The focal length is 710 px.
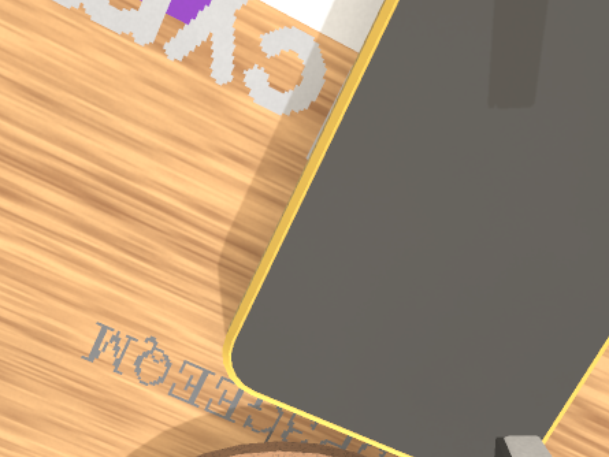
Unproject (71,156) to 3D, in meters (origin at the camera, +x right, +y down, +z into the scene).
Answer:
(-0.046, -0.014, 0.143)

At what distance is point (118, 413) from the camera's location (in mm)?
158

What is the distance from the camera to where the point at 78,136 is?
0.465 ft

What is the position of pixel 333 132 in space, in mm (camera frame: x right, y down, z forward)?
(5, -18, 133)

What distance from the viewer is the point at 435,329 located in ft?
0.468

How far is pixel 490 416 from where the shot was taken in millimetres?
148

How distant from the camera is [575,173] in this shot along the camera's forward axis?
134 mm

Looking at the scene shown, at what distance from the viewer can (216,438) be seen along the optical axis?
6.26 inches

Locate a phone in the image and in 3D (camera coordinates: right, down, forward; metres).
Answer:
(504, 179), at (0.038, -0.009, 0.135)

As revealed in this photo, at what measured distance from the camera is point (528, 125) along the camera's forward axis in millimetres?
132

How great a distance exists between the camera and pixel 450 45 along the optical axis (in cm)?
12.8
